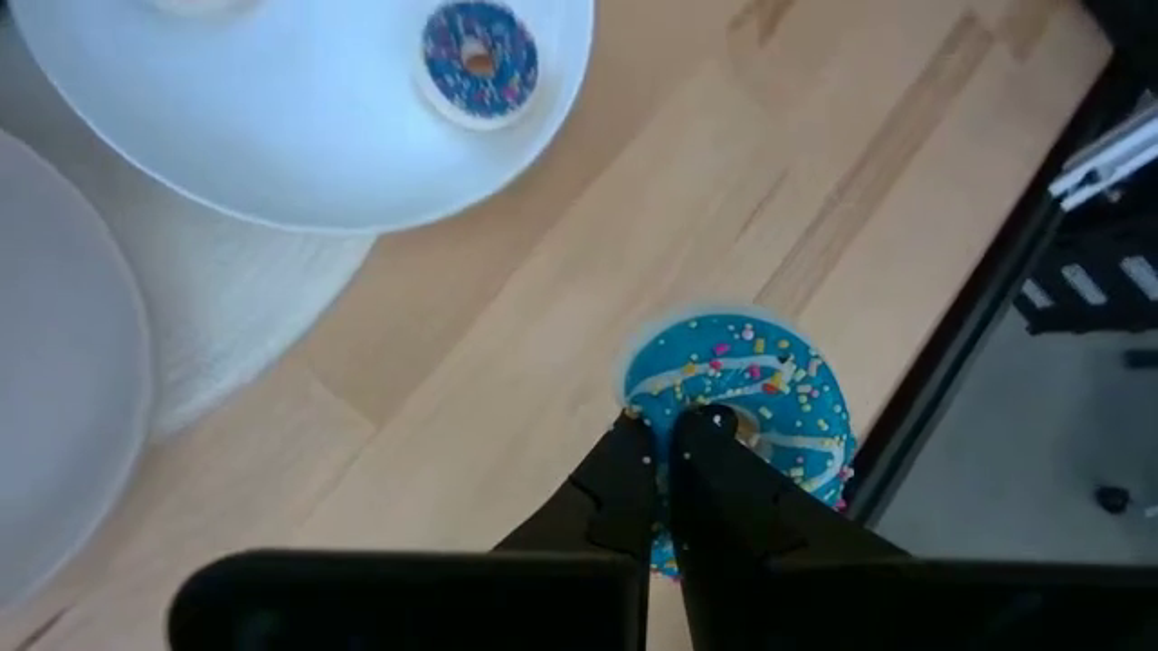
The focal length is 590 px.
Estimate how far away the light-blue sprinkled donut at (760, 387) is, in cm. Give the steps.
Real span: about 3.9 cm
Opposite edges: (625, 374), (847, 418)
Span in pixels = sqrt((847 - 625)^2 + (418 - 374)^2) = 226 px
Distance = focal length * real span / span in pixels = 590 * 3.9 / 226 = 10.2 cm
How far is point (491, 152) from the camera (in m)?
0.236
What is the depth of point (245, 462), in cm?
21.9
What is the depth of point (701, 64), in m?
0.278
